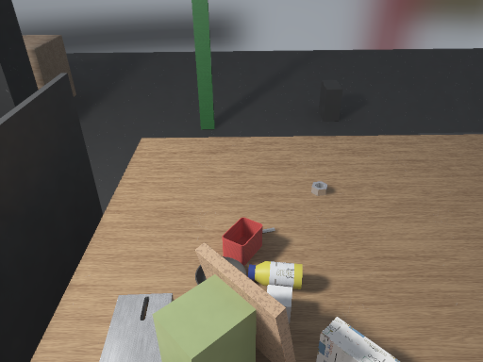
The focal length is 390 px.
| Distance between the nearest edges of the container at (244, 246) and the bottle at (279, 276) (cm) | 3.0 |
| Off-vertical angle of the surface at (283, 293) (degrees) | 90 |
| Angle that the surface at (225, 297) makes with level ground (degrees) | 0 |
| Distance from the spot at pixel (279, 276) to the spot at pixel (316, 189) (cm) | 35.3 |
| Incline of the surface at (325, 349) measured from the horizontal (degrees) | 90 |
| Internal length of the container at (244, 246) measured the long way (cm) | 8.0 |
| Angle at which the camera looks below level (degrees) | 32 |
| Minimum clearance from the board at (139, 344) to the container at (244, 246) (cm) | 14.6 |
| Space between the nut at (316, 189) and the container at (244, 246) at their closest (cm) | 24.4 |
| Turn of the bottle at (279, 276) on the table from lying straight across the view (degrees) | 7 |
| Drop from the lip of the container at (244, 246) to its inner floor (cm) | 5.4 |
